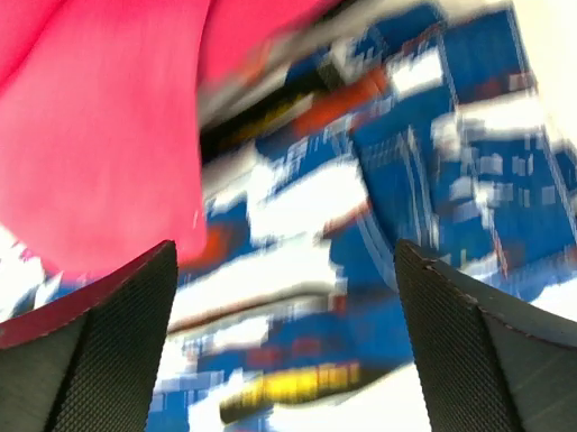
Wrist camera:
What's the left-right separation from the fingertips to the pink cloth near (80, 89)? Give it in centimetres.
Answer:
7.3 cm to the left
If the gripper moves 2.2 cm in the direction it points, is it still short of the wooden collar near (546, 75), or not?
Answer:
There isn't a wooden collar in this view.
